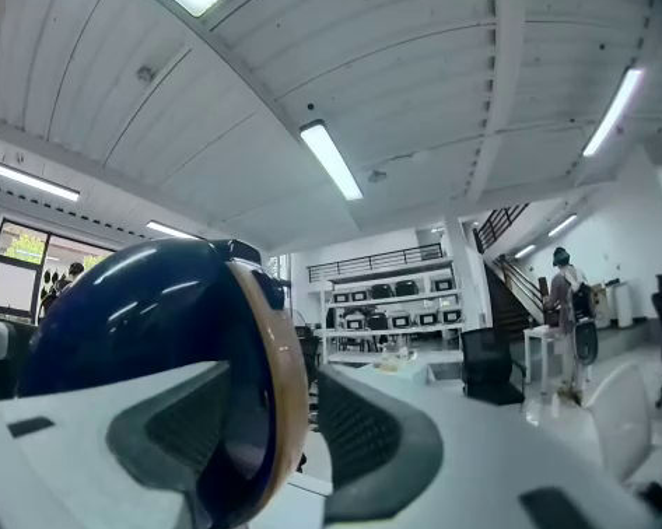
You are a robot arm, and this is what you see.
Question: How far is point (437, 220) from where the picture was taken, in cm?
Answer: The depth is 336 cm.

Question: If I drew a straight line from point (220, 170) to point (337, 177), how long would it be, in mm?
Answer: I'd say 1299 mm.

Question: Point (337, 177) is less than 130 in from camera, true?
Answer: Yep.

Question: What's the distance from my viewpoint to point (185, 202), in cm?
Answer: It's 242 cm away.

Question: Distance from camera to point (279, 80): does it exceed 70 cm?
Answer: Yep.

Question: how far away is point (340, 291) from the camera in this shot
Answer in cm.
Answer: Looks like 329 cm.

